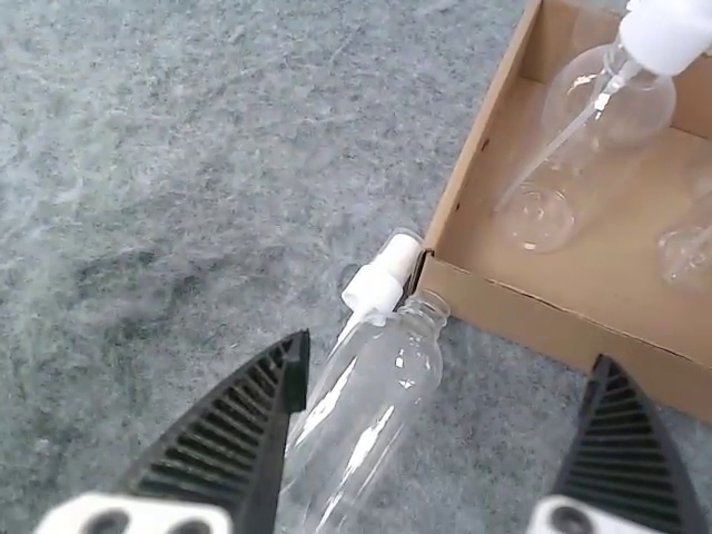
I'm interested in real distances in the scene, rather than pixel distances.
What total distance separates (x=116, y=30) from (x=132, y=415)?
0.230 meters

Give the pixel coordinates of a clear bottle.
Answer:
(373, 406)

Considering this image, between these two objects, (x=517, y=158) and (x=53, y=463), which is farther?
(x=517, y=158)

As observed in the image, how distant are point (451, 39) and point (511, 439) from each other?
23.0 cm

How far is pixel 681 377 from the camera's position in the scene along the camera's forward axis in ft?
0.619

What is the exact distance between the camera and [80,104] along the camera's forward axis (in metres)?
0.277

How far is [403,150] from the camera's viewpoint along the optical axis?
0.876ft

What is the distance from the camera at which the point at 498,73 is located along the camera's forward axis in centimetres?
22.2

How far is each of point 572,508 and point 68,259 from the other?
23.9 cm

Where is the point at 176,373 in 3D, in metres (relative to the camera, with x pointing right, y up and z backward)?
(-0.082, -0.045, -0.216)

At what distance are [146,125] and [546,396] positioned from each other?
24.3 cm

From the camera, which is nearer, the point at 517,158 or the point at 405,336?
the point at 405,336

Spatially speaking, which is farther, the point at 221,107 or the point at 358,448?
the point at 221,107

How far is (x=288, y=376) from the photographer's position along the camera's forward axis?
4.45 inches

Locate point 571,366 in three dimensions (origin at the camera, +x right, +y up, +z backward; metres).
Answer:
(0.089, -0.043, -0.219)

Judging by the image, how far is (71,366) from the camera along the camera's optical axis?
21.7 centimetres

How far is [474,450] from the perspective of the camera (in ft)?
0.671

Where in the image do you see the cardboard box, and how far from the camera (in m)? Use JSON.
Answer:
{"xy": [523, 317], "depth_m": 0.197}

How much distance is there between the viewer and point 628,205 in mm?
255
